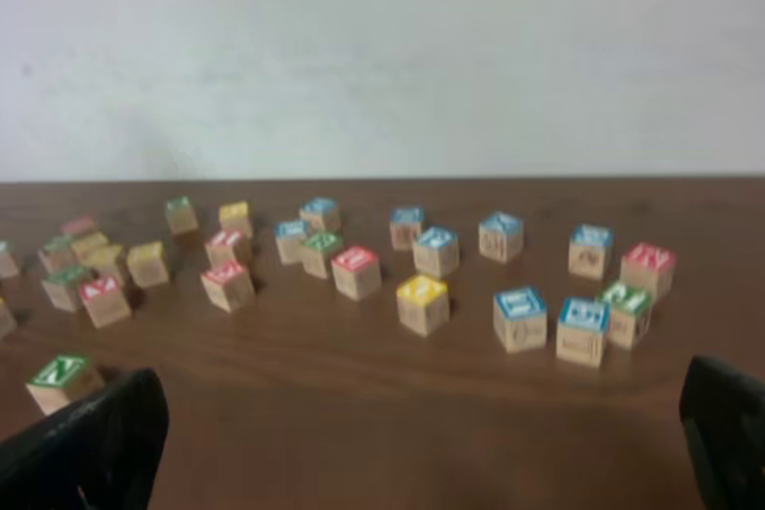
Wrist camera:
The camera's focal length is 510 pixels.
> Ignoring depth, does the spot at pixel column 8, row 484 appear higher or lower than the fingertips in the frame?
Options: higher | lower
lower
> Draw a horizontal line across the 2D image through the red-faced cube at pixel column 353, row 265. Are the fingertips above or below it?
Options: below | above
below
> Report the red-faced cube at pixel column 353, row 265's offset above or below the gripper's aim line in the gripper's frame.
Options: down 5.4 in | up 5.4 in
down 5.4 in
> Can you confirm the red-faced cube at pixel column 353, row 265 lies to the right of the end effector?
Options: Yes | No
No
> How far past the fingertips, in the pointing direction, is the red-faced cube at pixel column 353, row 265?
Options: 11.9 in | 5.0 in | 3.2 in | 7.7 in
11.9 in
